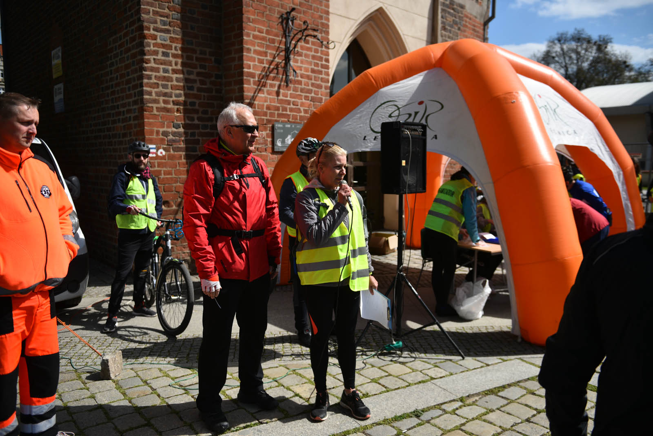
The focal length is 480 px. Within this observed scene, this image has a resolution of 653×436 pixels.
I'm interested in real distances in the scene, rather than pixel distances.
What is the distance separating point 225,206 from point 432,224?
10.6ft

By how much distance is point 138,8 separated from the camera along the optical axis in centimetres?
651

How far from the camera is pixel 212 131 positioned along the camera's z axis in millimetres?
7355

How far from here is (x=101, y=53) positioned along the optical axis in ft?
25.0

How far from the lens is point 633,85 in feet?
93.0

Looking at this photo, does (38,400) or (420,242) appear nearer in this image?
(38,400)

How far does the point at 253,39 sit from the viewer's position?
7.17 meters

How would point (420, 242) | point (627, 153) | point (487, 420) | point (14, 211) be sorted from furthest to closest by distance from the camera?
point (420, 242) → point (627, 153) → point (487, 420) → point (14, 211)

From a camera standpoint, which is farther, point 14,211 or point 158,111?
point 158,111

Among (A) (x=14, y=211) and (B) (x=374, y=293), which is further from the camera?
(B) (x=374, y=293)

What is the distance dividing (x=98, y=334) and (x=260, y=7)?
509cm

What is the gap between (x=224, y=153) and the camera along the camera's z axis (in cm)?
310

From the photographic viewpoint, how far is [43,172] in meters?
2.71

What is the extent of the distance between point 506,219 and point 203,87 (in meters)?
4.80

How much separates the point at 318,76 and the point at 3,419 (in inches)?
267

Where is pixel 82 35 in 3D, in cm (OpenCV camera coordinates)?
(-415, -309, 818)

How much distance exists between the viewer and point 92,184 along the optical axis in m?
8.21

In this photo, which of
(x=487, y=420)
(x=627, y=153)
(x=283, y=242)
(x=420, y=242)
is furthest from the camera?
(x=420, y=242)

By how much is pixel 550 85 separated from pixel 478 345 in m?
4.05

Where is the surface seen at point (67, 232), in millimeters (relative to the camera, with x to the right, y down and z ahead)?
(-1544, 84, 2867)

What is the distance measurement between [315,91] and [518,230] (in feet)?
15.1

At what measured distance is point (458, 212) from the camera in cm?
559

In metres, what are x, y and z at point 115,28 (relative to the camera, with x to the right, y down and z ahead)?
(-3.12, -2.80, 7.13)
